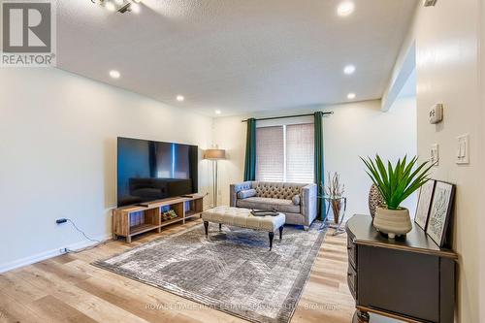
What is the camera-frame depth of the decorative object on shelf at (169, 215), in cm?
430.5
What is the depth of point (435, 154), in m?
1.387
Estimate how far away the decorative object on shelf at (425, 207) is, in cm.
147.3
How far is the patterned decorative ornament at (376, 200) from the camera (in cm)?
199.4
